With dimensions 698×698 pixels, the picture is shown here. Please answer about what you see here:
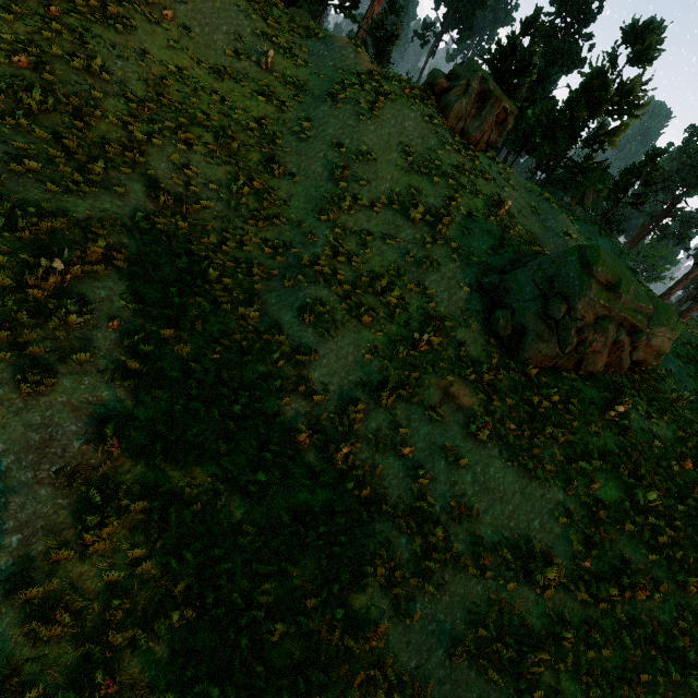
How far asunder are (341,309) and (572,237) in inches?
467

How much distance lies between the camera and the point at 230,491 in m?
7.14

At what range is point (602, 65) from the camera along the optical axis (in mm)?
20531

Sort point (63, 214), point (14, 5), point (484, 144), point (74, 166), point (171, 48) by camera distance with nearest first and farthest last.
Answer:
point (63, 214) → point (74, 166) → point (14, 5) → point (171, 48) → point (484, 144)

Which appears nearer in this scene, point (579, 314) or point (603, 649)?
point (603, 649)

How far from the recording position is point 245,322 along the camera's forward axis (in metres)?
9.30

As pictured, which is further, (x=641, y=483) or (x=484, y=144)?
(x=484, y=144)

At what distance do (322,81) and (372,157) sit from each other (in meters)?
4.20

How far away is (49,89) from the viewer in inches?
361

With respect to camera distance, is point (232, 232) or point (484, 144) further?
point (484, 144)

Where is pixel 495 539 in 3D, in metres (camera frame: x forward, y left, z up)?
(8.66, -3.64, -4.72)

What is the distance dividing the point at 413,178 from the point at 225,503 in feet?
41.5

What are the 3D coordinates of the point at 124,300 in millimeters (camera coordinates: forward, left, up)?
(7719, 4957, 1073)

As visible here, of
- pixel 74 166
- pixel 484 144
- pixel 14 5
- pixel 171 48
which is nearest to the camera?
pixel 74 166

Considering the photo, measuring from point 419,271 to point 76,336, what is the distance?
9759 millimetres

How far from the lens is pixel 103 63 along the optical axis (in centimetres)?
1021

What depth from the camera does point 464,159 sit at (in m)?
14.9

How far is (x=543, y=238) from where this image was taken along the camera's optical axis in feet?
50.4

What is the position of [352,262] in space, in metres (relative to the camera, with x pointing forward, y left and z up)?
(11.52, -0.13, 2.86)

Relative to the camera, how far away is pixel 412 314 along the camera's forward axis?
454 inches

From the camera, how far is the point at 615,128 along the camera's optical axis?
21.6 metres

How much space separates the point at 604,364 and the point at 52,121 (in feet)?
56.9

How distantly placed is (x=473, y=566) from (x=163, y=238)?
11.4 m
